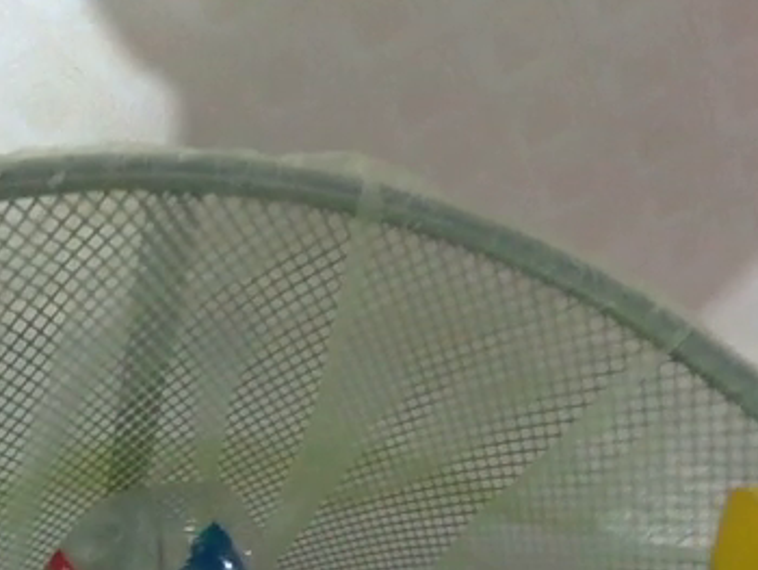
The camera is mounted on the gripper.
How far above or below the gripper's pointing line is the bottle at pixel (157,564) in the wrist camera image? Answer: Down by 12.7 centimetres.
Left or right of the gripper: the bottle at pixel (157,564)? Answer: Left.
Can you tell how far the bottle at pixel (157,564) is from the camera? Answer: Approximately 24.9 centimetres.
